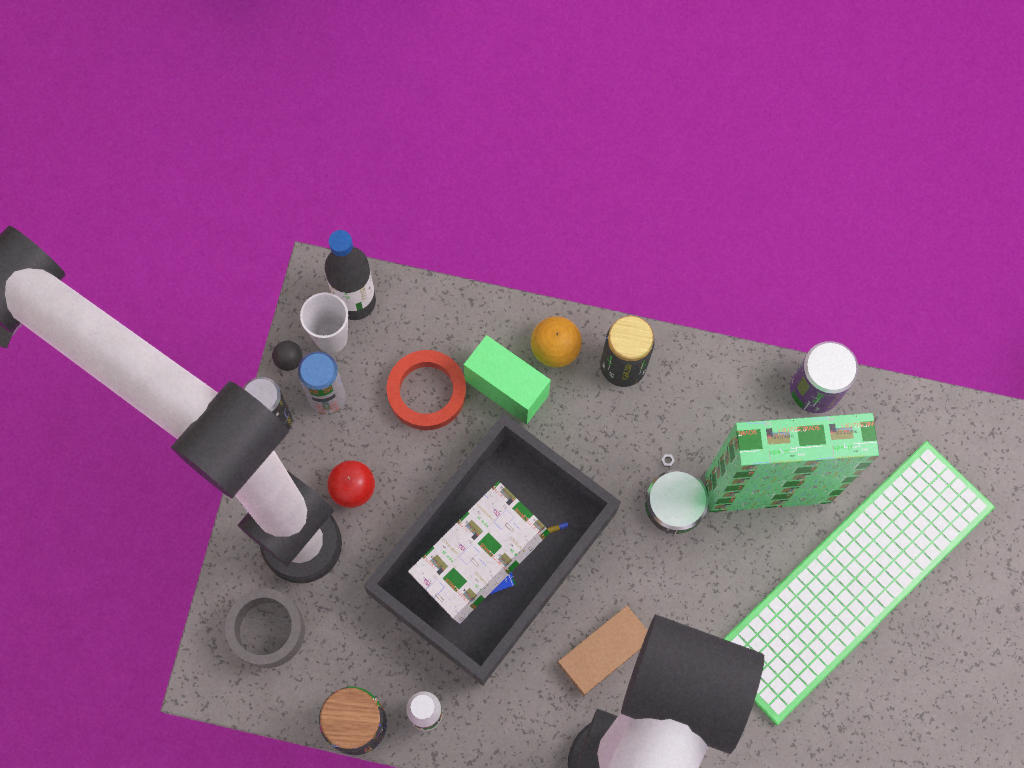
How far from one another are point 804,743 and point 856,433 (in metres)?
0.452

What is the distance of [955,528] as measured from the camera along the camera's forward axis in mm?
2109

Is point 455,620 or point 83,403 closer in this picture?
point 455,620

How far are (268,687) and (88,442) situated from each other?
1031 mm

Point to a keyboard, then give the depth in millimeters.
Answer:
(858, 577), 2085 millimeters

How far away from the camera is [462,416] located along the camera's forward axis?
2.159m

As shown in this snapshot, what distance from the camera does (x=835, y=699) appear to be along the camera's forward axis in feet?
6.741

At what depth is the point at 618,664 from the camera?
2039 millimetres

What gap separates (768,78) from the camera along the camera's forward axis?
3151 mm

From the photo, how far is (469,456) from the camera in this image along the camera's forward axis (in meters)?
2.065

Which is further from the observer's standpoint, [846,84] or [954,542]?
[846,84]

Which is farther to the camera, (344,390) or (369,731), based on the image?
(344,390)

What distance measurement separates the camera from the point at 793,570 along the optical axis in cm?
209.1

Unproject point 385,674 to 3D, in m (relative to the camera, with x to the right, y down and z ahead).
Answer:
(-0.170, 0.390, 2.055)

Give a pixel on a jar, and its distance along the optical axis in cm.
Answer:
[627, 351], 205.0 cm

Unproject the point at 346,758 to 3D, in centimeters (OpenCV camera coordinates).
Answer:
(-29.8, 67.4, 275.3)

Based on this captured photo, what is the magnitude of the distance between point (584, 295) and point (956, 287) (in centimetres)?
73.7

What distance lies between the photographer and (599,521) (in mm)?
2043

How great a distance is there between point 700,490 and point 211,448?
795 mm
